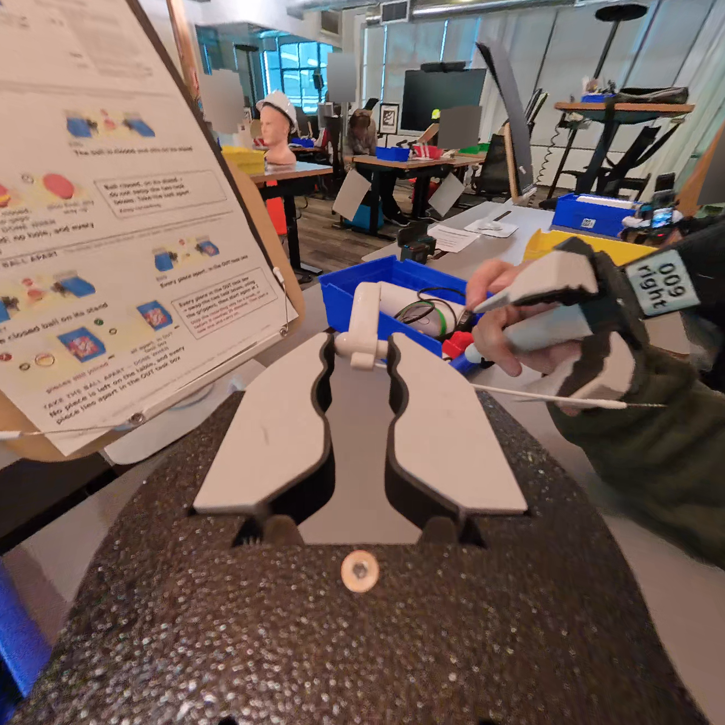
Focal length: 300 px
Is the point at (6, 147) more remote from the camera than the point at (377, 211)? Yes or no?
no
Can you measure the point at (130, 715) to the point at (377, 211), in millimetres?
3682 millimetres
Tell me the distance from the viewpoint to the point at (696, 483). Answer in millimetres.
290 millimetres
The point at (15, 581) vs the point at (130, 715): is the first one nearer the camera? Yes or no?
no
Along the viewing direction, how far away is the point at (497, 343), in millimetres?
250 millimetres
